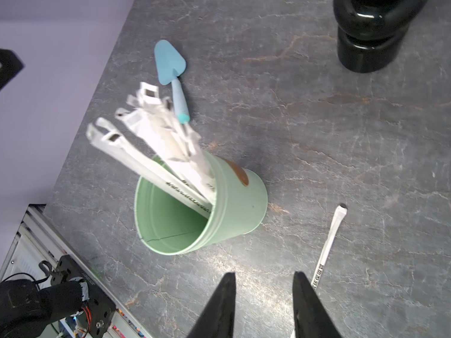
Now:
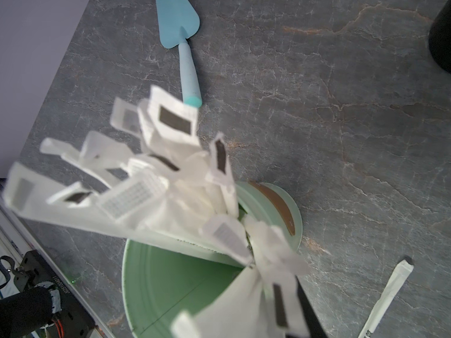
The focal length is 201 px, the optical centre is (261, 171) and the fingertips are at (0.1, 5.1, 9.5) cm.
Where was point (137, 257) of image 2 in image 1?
[142, 201]
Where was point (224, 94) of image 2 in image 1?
[205, 110]
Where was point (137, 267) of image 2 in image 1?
[143, 206]
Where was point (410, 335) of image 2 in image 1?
[351, 263]
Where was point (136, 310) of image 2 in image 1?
[142, 230]
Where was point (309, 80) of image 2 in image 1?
[263, 91]
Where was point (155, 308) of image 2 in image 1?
[156, 234]
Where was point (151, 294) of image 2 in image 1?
[152, 225]
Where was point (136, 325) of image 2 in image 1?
[142, 238]
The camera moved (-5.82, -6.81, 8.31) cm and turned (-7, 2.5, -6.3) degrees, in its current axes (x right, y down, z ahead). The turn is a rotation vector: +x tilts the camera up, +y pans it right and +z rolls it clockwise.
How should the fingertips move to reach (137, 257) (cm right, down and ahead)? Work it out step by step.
Match in image 1: (142, 201)
Lens distortion: small
With the camera's turn undone = (142, 201) rotated by (7, -2.5, 6.3) degrees = (129, 163)
Disparity in y = 163 - 257 = -94 px
Pixels from centre = 163 - 171 = -8 px
Depth = (focal length × move down - pixels from centre × move ahead) / disparity = (201 × (-6.81) - (-8) × 8.31) / (-94) = (-1368.81 - (-66.48)) / (-94) = -1302.33 / (-94) = 13.9 cm
Right of the camera ≈ -8.6 cm
Down from the camera ≈ 5.5 cm
From the fingertips = (right, down, depth) - fingertips = (-8.6, 5.5, 13.9) - (0.1, 5.1, 9.5) = (-8.7, 0.4, 4.4) cm
Between the fingers? no
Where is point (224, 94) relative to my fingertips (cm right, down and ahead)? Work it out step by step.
Match in image 1: (205, 110)
Lens distortion: small
With the camera's turn undone = (205, 110) rotated by (7, -2.5, 6.3) degrees = (201, 74)
Disparity in x = 201 - 224 = -23 px
Pixels from centre = 201 - 261 = -60 px
Depth = (focal length × move right - pixels from centre × move ahead) / disparity = (201 × (-5.82) - (-60) × 8.31) / (-23) = (-1169.82 - (-498.6)) / (-23) = -671.22 / (-23) = 29.2 cm
Right of the camera ≈ -5.5 cm
Down from the camera ≈ -10.5 cm
From the fingertips = (right, down, depth) - fingertips = (-5.5, -10.5, 29.2) - (0.1, 5.1, 9.5) = (-5.6, -15.6, 19.7) cm
Between the fingers? no
